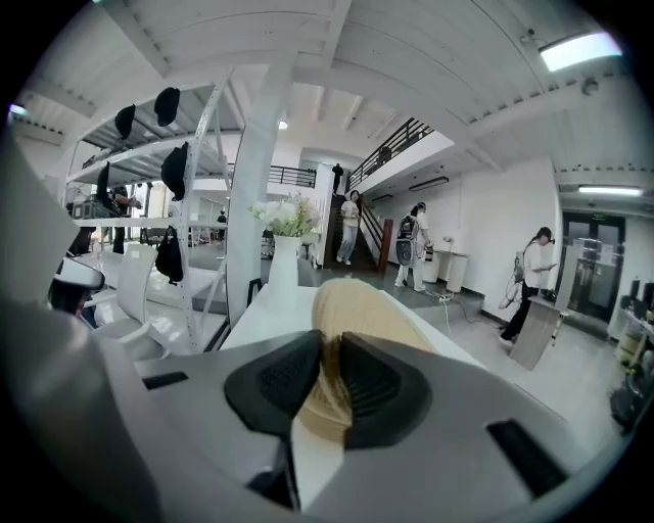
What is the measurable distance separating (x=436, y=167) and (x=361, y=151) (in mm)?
3367

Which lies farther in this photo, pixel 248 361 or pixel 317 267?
pixel 317 267

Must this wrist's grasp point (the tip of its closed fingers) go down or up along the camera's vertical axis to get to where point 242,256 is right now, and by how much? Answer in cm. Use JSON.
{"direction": "up", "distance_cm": 5.6}

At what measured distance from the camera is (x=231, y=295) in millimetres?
1099

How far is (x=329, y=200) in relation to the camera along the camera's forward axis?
124.39 inches

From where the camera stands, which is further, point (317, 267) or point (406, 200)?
point (406, 200)

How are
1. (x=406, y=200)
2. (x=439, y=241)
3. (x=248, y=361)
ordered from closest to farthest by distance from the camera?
(x=248, y=361) → (x=439, y=241) → (x=406, y=200)

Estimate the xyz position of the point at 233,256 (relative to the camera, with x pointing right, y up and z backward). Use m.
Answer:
(-0.745, 0.003, -1.063)

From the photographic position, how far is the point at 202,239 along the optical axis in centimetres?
380.1

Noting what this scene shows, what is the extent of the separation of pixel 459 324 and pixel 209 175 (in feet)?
11.366

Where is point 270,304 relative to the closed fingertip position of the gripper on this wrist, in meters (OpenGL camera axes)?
(-0.180, -0.094, -0.339)

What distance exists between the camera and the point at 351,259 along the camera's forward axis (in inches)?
151.53

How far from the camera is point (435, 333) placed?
403 mm

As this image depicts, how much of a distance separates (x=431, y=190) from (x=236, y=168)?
413.2 centimetres

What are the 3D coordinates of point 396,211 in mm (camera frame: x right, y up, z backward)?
(2091, 1440, -4579)

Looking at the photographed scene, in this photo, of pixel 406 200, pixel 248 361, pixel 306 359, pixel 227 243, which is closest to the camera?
pixel 248 361

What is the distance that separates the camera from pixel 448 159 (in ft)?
7.468

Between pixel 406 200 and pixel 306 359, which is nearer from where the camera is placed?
pixel 306 359

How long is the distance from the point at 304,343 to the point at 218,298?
1539mm

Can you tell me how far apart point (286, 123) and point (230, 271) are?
606.3 centimetres

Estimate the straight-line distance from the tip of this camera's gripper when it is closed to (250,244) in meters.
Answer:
1.138

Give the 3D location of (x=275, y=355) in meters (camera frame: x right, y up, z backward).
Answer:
(-0.028, -0.050, -0.068)

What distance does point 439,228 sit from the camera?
3.104m

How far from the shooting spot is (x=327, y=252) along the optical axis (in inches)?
130.67

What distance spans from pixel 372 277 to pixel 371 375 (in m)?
3.288

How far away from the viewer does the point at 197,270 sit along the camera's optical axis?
1038 millimetres

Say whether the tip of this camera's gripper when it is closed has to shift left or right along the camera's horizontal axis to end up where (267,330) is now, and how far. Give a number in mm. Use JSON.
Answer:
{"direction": "left", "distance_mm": 156}
